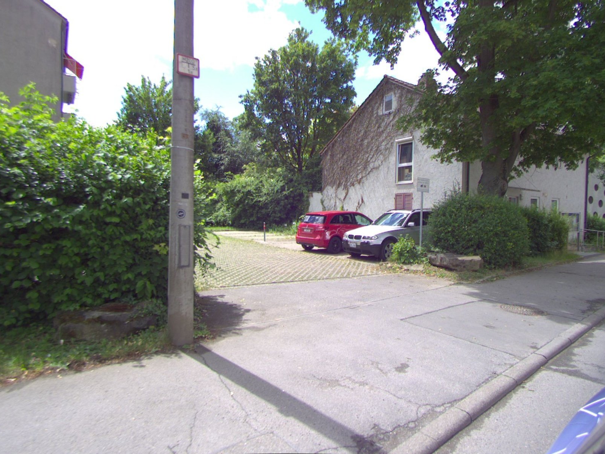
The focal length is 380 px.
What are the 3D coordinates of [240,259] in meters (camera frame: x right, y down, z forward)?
(-1.82, 0.93, 10.96)

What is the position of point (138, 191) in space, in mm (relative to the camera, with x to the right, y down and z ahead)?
(-2056, -424, 4625)

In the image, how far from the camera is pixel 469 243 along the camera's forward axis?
10.4m

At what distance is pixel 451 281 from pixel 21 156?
8193mm

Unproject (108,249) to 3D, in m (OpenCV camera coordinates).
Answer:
(-2.33, 0.26, 4.45)

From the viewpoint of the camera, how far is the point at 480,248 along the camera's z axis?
33.8 feet

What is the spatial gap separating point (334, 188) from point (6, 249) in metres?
21.1

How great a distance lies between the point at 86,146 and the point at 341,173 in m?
19.9

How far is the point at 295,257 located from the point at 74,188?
27.2 feet

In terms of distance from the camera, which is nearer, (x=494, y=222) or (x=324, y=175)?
(x=494, y=222)

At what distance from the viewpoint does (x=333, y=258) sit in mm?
11944

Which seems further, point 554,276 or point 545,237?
point 545,237

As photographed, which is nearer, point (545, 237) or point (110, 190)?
point (110, 190)

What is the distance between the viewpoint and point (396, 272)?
965cm

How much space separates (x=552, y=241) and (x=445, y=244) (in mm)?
6593

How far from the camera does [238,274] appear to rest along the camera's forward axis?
8.59 m

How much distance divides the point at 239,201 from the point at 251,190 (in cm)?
117

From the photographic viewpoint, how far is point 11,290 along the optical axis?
416 cm

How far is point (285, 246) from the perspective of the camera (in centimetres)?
1547

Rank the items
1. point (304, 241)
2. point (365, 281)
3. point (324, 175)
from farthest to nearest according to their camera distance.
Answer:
point (324, 175) > point (304, 241) > point (365, 281)

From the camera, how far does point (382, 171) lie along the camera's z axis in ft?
67.8

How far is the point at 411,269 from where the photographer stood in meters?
10.1

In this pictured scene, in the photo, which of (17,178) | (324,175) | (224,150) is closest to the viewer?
(17,178)
